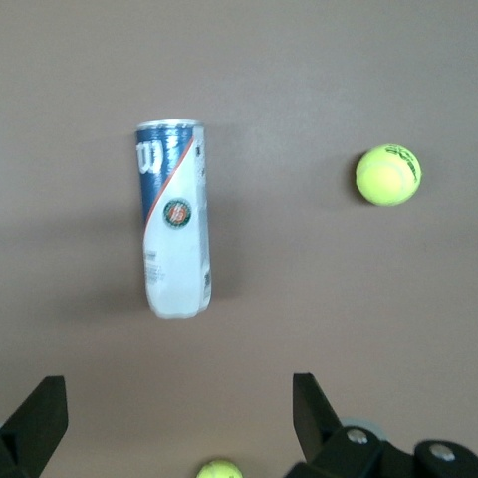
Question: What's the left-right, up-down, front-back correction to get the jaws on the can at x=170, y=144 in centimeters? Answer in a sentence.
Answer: Measured from the fingertips in the gripper frame, the can lies 2.2 centimetres left, 13.0 centimetres up and 24.4 centimetres forward.

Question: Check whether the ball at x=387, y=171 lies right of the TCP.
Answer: Yes

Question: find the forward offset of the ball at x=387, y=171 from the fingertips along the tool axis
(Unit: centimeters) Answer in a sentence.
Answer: Moving straight along its axis, the tool tip reaches the level of the ball at x=387, y=171 after 25.8 centimetres.

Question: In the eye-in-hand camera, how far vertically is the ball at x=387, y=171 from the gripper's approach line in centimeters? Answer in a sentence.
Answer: In the eye-in-hand camera, the up/down gap between the gripper's aim and the ball at x=387, y=171 is 10.4 centimetres up.

